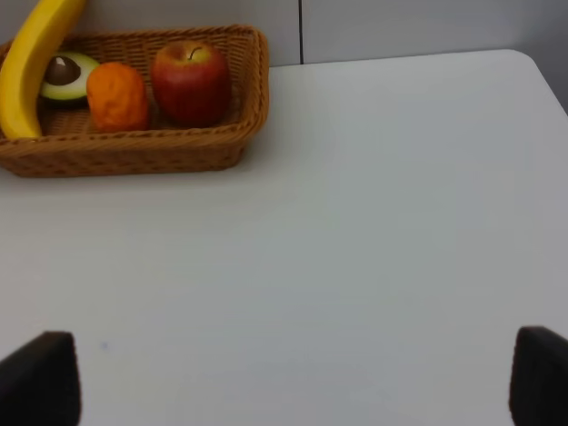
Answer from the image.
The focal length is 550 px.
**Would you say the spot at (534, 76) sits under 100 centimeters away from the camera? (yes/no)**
Yes.

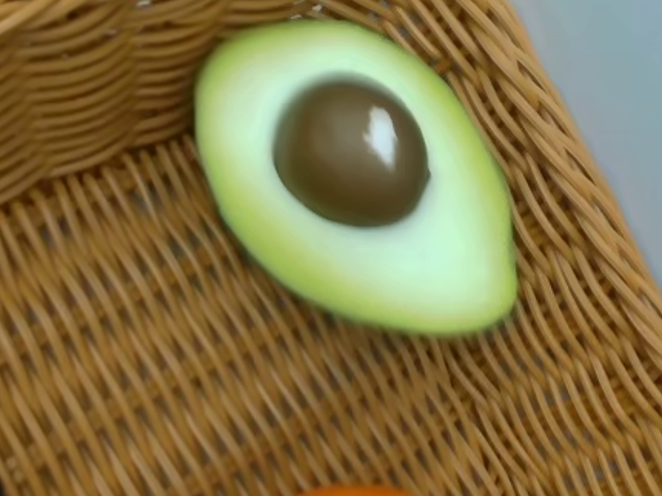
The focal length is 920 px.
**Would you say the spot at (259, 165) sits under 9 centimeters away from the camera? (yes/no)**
No.

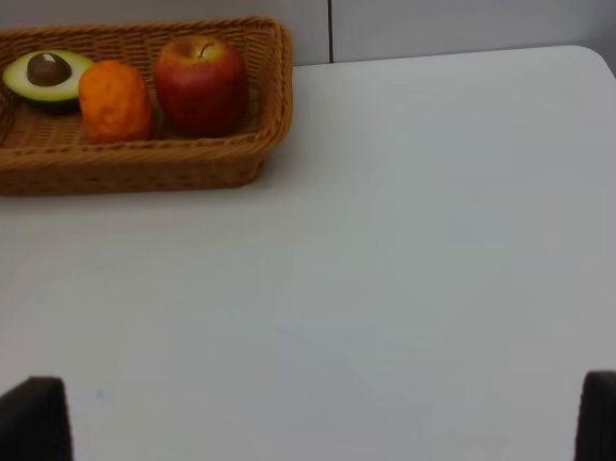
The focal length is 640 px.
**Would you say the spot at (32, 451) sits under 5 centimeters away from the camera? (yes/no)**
No.

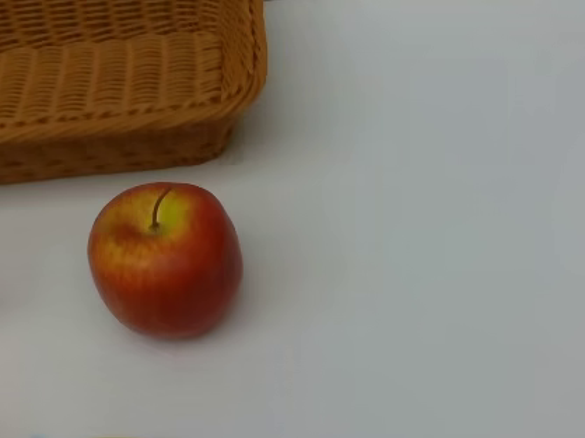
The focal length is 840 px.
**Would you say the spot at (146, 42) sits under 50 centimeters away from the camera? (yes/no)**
No.

